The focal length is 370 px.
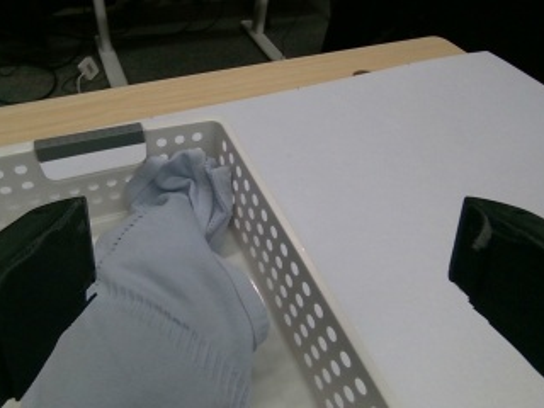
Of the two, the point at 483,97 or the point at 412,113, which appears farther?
the point at 483,97

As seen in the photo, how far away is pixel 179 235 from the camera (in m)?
0.239

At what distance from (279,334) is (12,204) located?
0.732ft

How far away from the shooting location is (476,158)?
0.461 m

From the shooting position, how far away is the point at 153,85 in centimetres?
43.4

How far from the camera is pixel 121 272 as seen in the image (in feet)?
0.729

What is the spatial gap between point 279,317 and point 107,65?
150.0 centimetres

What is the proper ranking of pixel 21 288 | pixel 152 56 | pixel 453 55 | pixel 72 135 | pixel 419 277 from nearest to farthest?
pixel 21 288
pixel 72 135
pixel 419 277
pixel 453 55
pixel 152 56

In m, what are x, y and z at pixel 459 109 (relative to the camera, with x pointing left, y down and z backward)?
(-0.257, -0.130, -0.525)

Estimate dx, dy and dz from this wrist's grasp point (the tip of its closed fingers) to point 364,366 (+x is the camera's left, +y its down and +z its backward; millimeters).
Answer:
(-45, 75, -76)

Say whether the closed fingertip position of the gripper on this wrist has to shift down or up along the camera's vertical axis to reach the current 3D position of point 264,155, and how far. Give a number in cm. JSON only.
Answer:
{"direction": "up", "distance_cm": 6.0}

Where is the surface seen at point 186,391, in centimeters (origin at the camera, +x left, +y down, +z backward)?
(4.5, 9.8, -18.9)

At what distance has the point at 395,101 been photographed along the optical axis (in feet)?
1.676

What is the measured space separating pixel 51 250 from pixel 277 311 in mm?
221

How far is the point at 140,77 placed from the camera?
1.469m

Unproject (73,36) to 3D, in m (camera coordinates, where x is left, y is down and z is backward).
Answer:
(0.885, -0.748, -1.578)

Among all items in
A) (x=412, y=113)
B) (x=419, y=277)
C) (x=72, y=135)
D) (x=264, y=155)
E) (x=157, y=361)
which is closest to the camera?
(x=157, y=361)

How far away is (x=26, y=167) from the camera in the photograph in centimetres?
25.2

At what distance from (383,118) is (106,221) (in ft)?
1.158

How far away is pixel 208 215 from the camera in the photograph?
0.960 feet

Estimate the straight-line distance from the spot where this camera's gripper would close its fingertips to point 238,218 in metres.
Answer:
0.190

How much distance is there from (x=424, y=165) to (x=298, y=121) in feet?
0.501

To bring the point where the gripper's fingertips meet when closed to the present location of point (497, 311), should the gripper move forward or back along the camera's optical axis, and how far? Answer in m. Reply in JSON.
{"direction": "back", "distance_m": 0.032}

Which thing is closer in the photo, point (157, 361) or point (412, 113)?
point (157, 361)

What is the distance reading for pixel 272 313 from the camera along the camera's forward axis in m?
0.283

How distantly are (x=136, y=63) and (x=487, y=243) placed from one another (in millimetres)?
1681

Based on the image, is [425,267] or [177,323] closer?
[177,323]
